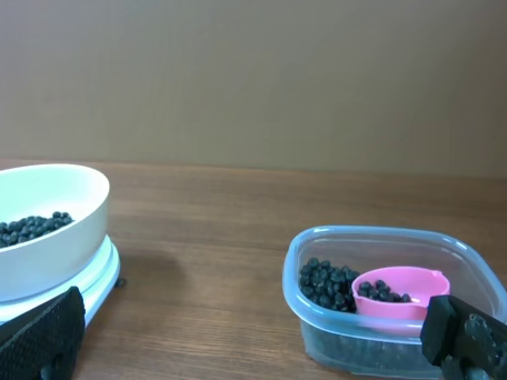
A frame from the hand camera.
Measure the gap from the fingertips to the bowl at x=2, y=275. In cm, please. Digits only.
26.0

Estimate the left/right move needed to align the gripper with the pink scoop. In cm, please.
right by 13.6

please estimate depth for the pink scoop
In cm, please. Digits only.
31.3

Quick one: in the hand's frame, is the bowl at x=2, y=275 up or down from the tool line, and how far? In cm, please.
down by 10.5

